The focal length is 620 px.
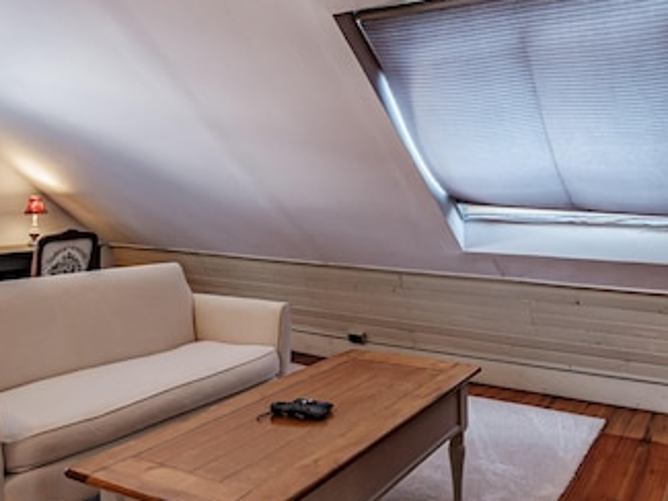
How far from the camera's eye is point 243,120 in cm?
321

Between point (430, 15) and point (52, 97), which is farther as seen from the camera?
point (52, 97)

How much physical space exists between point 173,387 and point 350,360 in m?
0.69

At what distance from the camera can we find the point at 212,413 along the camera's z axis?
2027 mm

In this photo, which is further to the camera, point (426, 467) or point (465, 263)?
point (465, 263)

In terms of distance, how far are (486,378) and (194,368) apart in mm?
1878

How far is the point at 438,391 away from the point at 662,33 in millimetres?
1471

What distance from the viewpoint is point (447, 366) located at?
2.42m

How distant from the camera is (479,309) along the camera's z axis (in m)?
3.68

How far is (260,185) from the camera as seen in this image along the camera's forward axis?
148 inches

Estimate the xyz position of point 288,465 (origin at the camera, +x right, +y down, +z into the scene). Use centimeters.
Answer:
(-11, 54, 164)

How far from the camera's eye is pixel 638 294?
310 cm

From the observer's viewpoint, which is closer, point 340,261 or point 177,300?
point 177,300

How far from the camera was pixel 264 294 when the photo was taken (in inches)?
189

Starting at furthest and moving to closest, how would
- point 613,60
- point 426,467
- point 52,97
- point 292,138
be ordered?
point 52,97
point 292,138
point 426,467
point 613,60

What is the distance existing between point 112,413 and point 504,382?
230cm

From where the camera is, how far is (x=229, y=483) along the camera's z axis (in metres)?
1.56

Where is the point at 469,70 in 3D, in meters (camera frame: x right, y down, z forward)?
(0.57, -0.75, 2.50)

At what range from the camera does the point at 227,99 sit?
10.2 feet

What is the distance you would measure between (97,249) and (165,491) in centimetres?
357

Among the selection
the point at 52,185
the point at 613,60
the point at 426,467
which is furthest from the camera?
the point at 52,185

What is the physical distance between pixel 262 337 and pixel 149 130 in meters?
1.47

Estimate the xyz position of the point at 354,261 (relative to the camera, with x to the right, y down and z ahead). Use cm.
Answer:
(15, 7, 411)
